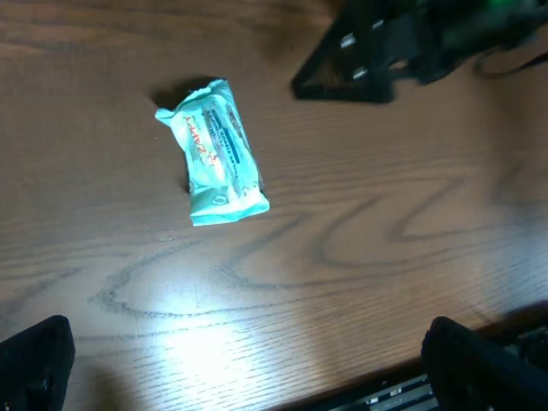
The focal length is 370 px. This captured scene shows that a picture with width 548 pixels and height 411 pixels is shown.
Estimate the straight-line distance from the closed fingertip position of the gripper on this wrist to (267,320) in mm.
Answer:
298

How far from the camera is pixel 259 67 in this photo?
0.349 metres

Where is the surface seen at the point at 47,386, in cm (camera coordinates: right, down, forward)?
(-5.5, 4.4, 8.5)

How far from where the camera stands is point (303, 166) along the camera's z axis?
375mm

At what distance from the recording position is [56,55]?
0.291m

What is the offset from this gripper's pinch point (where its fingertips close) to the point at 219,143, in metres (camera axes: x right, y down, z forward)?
(-0.037, -0.085, 0.209)

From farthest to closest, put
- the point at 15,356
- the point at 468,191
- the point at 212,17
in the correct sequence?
the point at 468,191
the point at 212,17
the point at 15,356

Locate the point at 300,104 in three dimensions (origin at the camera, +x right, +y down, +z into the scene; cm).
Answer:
(2.6, -9.9, 36.7)

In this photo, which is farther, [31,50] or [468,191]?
[468,191]

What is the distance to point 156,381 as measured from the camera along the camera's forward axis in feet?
1.145

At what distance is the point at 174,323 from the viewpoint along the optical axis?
1.143 feet

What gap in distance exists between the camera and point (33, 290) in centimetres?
30.4

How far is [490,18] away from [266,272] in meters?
0.267

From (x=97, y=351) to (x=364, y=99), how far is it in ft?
1.018

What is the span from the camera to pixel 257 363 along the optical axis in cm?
38.2

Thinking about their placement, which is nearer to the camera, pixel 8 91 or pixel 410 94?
pixel 8 91

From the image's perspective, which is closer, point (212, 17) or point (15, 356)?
point (15, 356)

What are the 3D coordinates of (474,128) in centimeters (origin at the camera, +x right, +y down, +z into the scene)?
(22.8, -8.8, 44.0)

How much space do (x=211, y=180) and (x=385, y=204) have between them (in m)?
0.202

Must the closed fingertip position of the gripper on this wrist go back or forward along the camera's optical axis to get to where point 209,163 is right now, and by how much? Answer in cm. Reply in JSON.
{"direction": "forward", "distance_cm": 20.8}

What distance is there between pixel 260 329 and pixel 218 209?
0.144m

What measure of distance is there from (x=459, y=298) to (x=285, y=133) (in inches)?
11.64

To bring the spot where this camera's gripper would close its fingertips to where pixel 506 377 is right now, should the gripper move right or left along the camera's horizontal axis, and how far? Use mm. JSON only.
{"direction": "right", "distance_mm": 50}

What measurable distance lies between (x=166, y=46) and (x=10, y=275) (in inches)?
9.40

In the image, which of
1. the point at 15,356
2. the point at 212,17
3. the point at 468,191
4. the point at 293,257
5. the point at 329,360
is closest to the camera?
the point at 15,356

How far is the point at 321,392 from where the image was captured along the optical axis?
0.411 m

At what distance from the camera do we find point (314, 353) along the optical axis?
403 millimetres
